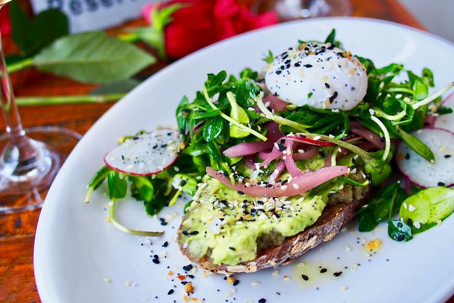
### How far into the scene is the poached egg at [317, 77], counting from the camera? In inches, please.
Around 17.5 in.

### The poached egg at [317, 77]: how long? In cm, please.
It's 5.8 cm long.

